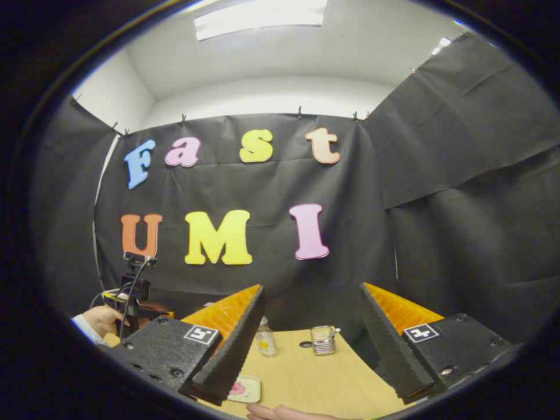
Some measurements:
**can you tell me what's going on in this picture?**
a fisheye view past two black and orange gripper fingers shows a wooden table with a few small items and a black curtain behind it with colorful letters spelling "fast umi".

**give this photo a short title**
gripper facing colorful letters

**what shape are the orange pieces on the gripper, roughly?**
triangular

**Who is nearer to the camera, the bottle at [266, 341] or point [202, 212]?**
The nearer one is the bottle at [266, 341].

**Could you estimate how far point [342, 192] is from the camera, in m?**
The depth is 0.950 m.

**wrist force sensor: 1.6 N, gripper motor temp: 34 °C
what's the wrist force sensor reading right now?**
1.6 N

